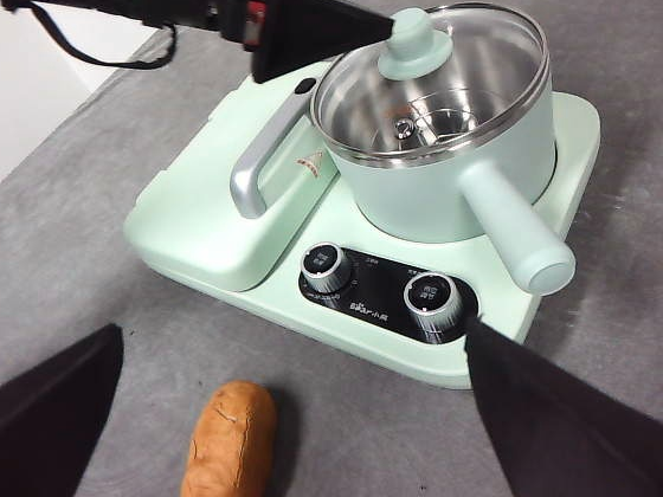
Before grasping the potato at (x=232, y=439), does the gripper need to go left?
yes
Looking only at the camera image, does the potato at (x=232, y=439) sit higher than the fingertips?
no
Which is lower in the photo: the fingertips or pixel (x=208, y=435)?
pixel (x=208, y=435)
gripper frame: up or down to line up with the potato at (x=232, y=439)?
down
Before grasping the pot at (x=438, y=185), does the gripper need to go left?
no
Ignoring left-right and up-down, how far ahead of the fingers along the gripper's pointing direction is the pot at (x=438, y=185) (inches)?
8.3 inches
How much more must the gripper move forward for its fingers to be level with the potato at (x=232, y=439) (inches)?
6.7 inches
